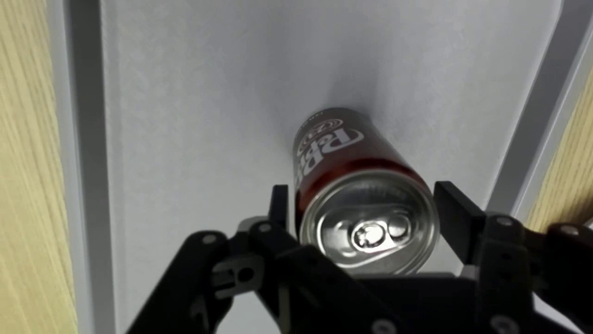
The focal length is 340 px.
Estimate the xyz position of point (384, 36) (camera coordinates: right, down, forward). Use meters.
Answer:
(0.051, -0.076, 0.204)

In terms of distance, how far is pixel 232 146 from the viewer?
0.226 metres

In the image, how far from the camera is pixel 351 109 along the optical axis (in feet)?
0.718

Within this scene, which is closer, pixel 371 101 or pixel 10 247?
pixel 371 101

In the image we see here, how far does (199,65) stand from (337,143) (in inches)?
4.17

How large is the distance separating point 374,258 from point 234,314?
0.181 meters

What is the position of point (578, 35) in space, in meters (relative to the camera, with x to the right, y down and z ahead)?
(0.161, -0.073, 0.195)

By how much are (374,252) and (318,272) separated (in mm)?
59

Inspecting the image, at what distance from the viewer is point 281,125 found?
0.727 feet

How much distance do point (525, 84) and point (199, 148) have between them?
0.214 meters

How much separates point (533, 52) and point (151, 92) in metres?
0.239

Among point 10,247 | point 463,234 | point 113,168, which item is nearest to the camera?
point 463,234

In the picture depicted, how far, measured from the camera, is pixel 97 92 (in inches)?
8.24

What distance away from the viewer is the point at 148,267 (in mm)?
257

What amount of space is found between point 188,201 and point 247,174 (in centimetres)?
4.7

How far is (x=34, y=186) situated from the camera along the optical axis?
0.770ft

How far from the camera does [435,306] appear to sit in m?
0.082

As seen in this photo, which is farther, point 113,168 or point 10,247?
point 10,247

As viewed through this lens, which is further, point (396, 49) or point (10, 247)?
point (10, 247)

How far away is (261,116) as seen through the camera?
0.219m

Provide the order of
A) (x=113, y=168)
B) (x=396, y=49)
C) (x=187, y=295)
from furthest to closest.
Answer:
(x=113, y=168) → (x=396, y=49) → (x=187, y=295)

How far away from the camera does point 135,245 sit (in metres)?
0.251

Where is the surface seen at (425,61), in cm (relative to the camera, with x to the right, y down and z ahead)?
(7.8, -6.3, 20.9)
